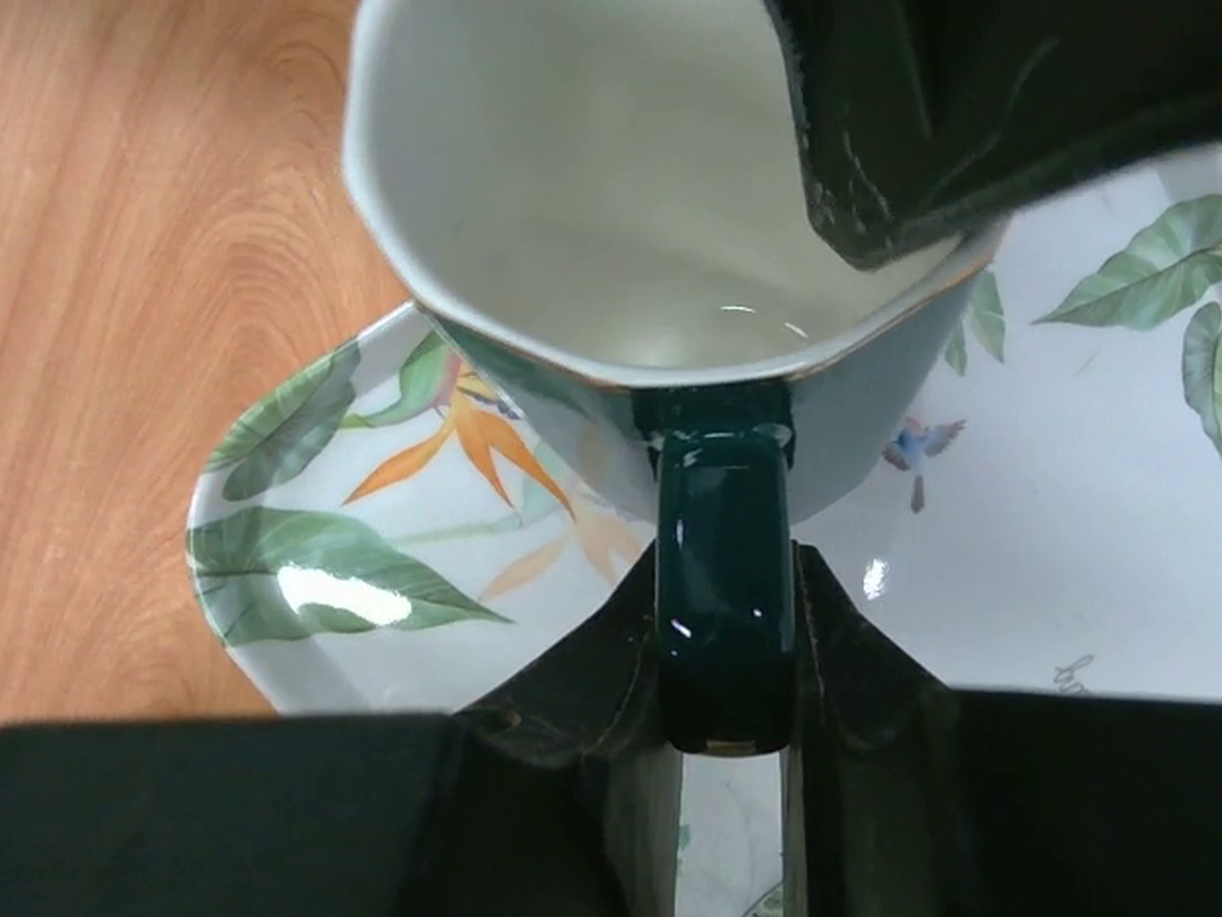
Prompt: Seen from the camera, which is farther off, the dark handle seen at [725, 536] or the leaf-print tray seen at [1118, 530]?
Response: leaf-print tray

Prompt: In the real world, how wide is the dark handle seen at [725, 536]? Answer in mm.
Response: 15

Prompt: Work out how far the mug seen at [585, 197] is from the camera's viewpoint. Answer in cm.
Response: 14.2

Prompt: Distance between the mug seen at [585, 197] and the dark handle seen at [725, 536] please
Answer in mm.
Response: 74

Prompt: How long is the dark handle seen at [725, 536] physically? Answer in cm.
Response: 3.7

